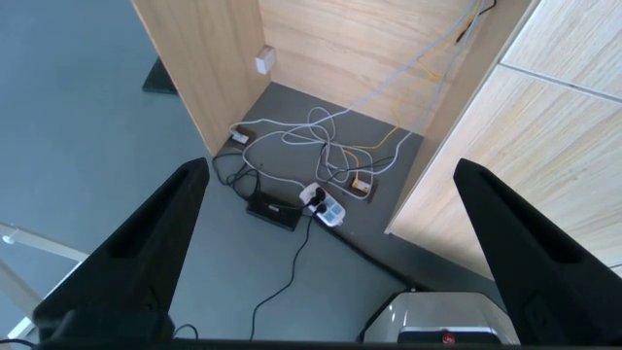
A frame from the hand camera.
- From where the camera stands, is the spot at pixel column 30, row 52 or the spot at pixel column 360, row 137 closer?
= spot at pixel column 360, row 137
- Compute the depth of the spot at pixel column 370, row 284 in camera coordinates. (in millimetres) Leave out the unit.
= 1024
- distance the spot at pixel column 269, row 191 and the spot at pixel column 226, row 210
(in millimetres) Leave out the unit.
= 162
- If you measured straight from the spot at pixel column 596, row 198 to the spot at pixel column 370, row 284 with a ruler, what would you get (millimetres)? Leave out the unit.
= 625
- Say the depth of the spot at pixel column 596, row 198. (in millimetres) Leave out the unit.
= 571
- How much further from the camera does the spot at pixel column 269, row 191 appear to be than the spot at pixel column 290, row 293 (millimetres)? Leave out the unit.
= 152
